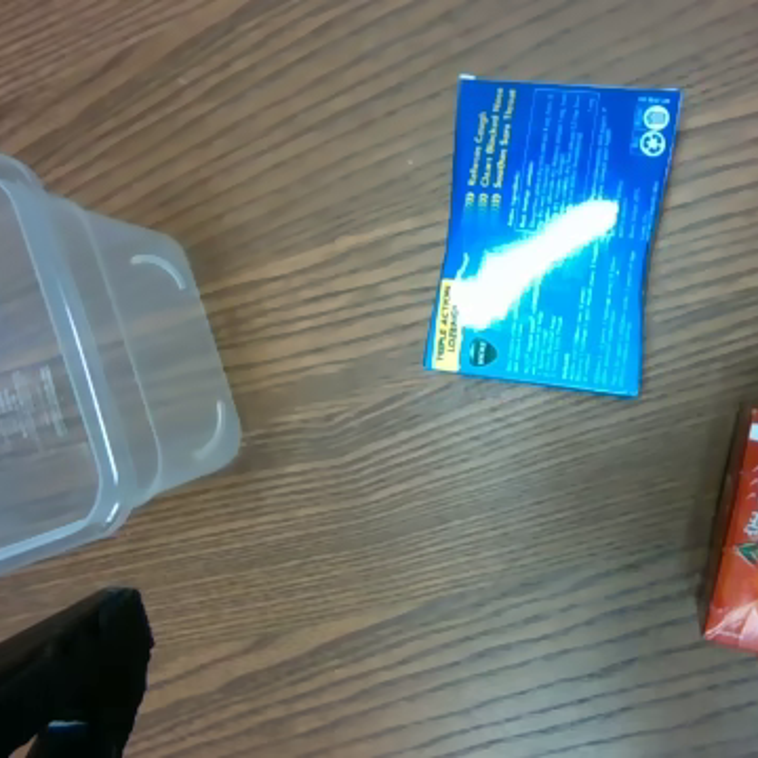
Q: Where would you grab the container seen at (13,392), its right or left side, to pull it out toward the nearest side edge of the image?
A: Left.
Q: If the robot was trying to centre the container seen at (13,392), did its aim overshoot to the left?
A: No.
